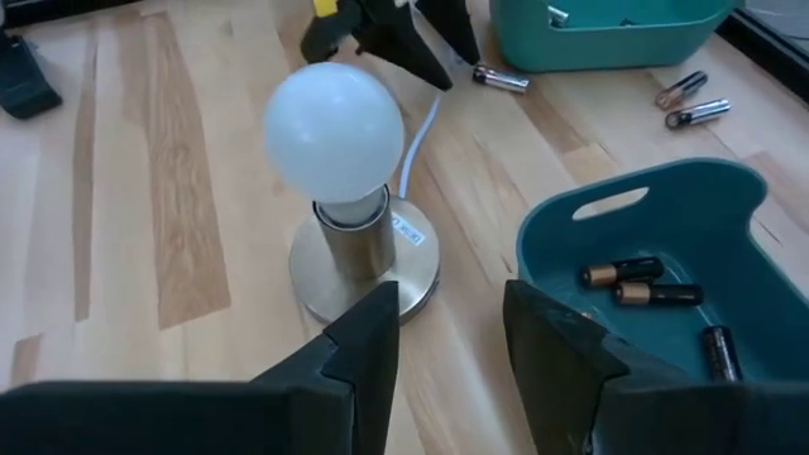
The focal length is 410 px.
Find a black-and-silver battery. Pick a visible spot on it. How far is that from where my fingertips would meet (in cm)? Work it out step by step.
Where the fingertips would meet: pixel (449, 298), depth ≈ 10.9 cm
Black-and-silver battery: pixel (712, 109), depth ≈ 32.9 cm
Ahead = object depth − fingertip depth = 32.9 − 10.9 = 22.0 cm
Right of the fingertips ≈ 23.5 cm
Down from the fingertips ≈ -11.5 cm
Distance = √(ahead² + right² + down²) = √(22.0² + 23.5² + (-11.5)²) = 34.2 cm
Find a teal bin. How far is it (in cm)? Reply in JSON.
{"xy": [684, 226], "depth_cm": 24.8}
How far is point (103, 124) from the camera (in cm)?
36.0
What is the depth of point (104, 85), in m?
0.39
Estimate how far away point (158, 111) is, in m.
0.36
